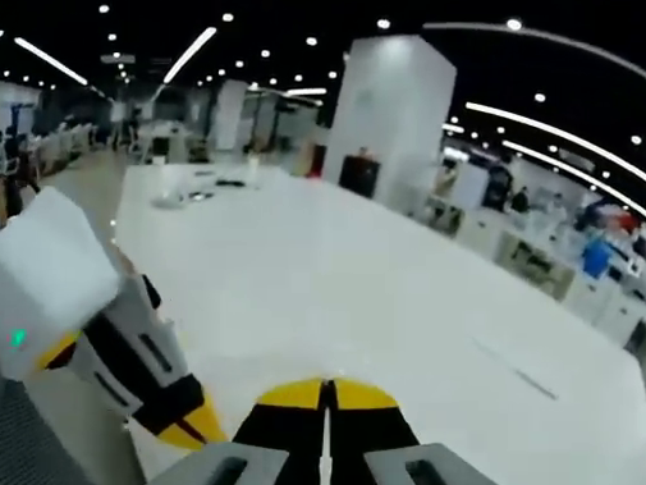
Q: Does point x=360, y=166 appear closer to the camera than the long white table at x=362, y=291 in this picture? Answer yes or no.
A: no
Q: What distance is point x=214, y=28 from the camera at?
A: 292.4 cm
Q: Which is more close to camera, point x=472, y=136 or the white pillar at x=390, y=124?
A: the white pillar at x=390, y=124
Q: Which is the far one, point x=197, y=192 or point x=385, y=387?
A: point x=197, y=192
